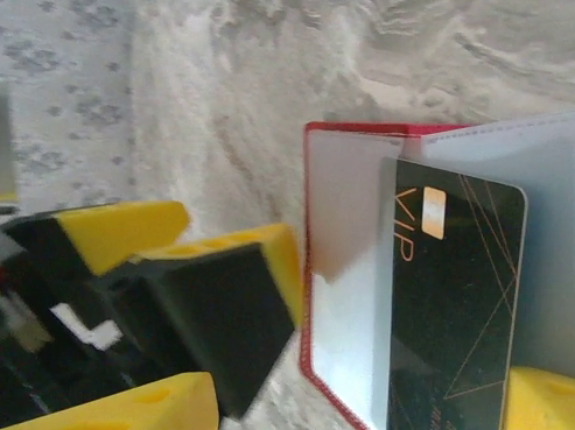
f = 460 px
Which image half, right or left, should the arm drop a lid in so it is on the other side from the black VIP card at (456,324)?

Left

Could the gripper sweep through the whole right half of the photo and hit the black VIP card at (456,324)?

Yes

